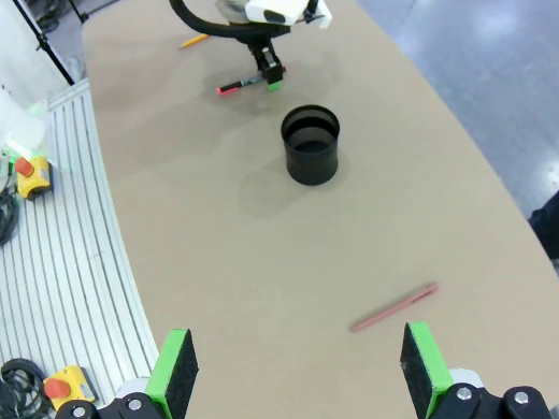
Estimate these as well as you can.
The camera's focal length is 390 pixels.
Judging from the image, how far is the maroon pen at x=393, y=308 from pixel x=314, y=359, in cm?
13.0
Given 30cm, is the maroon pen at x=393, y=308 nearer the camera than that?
no
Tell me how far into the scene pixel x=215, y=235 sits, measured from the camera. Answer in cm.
59.1
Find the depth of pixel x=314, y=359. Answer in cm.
50.5
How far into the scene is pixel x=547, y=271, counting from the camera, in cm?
50.7
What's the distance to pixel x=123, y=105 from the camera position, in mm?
718
